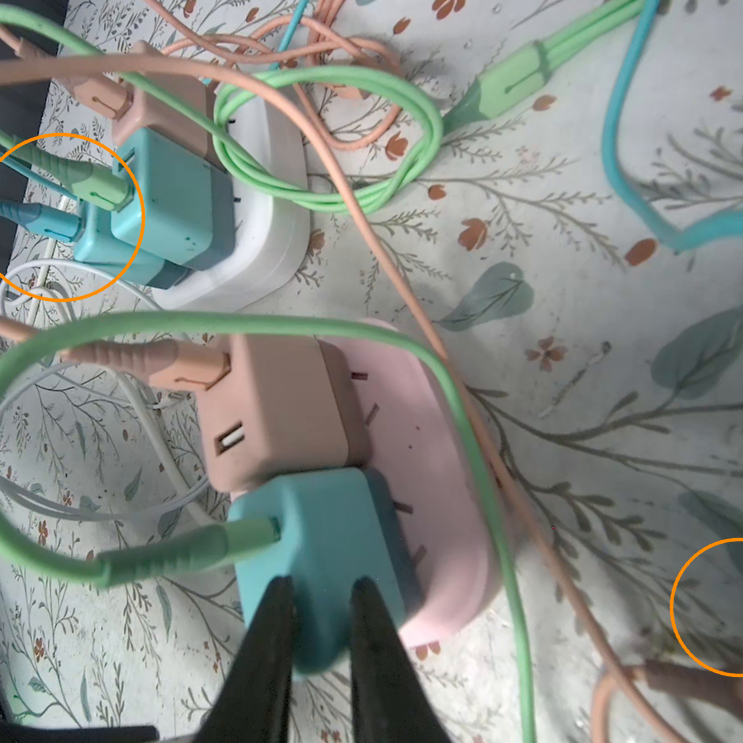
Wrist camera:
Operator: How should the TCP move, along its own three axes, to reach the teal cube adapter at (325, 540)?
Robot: Right 0.1 centimetres, then up 0.9 centimetres, then forward 0.7 centimetres.
